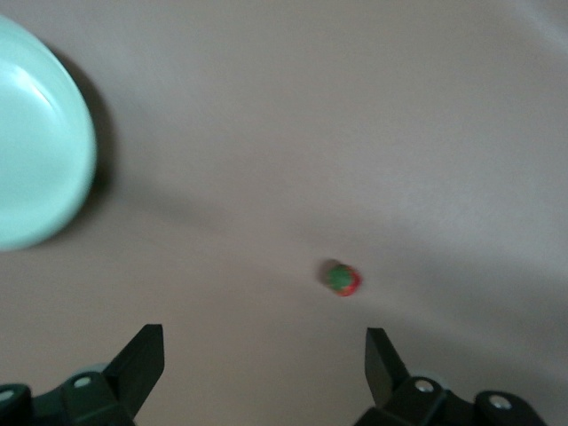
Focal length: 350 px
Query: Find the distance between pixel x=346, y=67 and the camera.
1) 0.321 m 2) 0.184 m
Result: 1
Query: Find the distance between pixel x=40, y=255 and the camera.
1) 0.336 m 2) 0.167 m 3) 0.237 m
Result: 1
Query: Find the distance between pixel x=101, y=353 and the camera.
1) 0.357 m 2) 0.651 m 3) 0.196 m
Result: 1
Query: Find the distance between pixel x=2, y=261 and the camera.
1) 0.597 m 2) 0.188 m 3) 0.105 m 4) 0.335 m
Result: 4
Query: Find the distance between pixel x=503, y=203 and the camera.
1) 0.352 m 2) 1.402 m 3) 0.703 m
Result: 1
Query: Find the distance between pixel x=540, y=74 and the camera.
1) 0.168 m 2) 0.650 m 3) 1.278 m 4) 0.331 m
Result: 4
